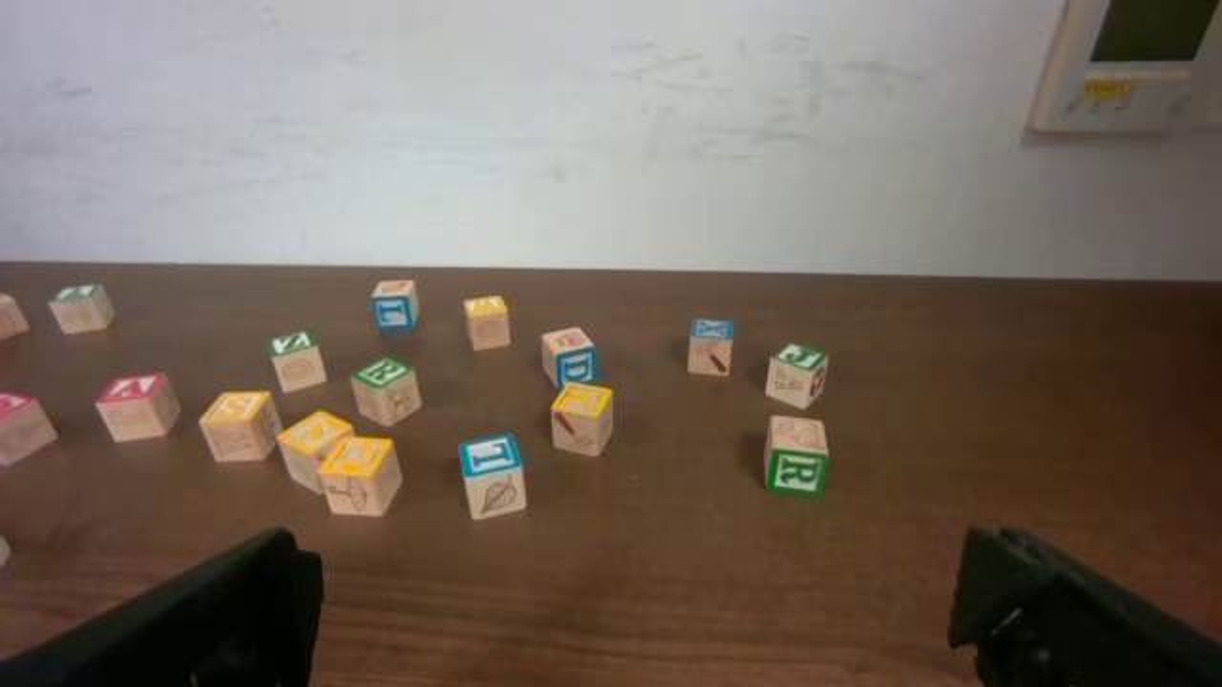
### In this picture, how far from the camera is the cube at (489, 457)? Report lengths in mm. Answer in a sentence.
From the viewpoint of this photo, the cube at (489, 457) is 331 mm away.

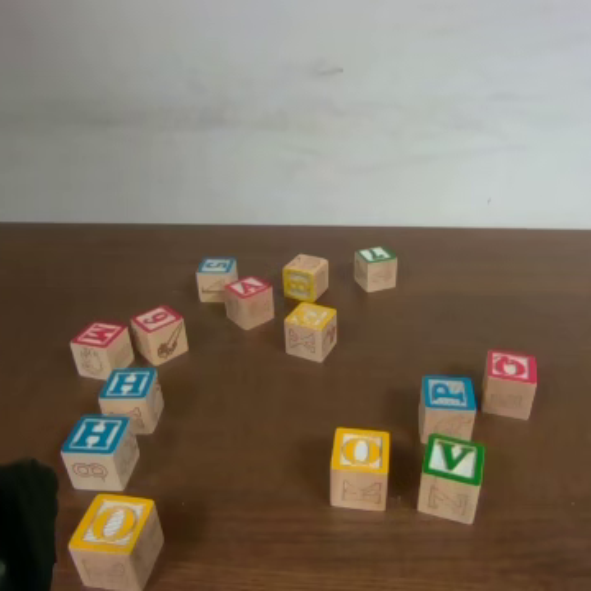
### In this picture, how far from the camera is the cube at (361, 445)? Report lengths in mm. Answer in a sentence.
From the viewpoint of this photo, the cube at (361, 445) is 289 mm away.

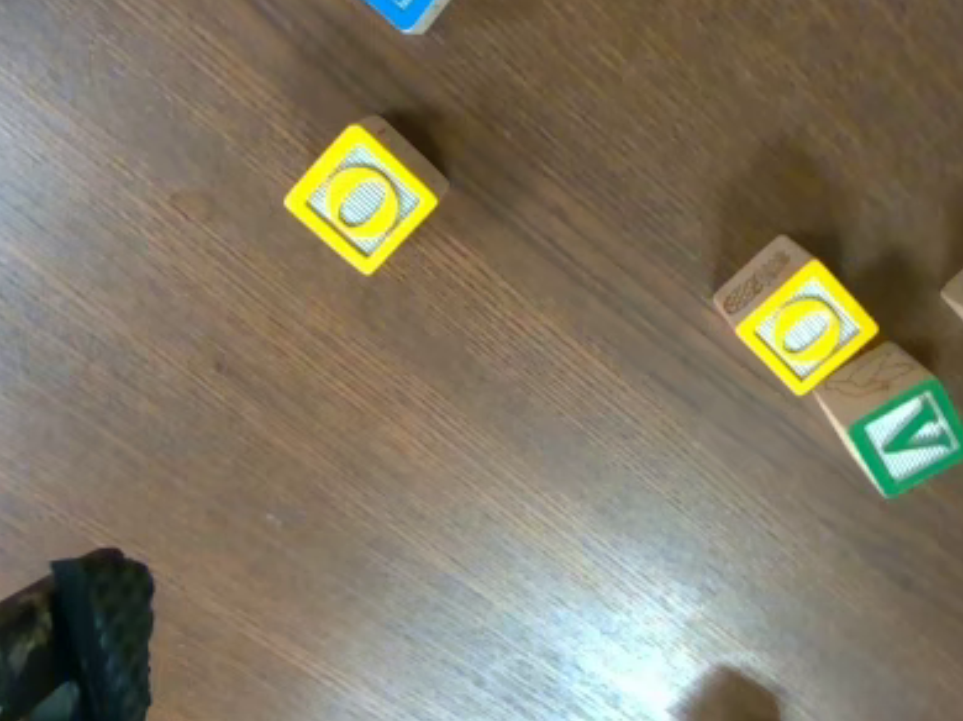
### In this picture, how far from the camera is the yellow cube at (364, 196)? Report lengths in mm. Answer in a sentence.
From the viewpoint of this photo, the yellow cube at (364, 196) is 213 mm away.

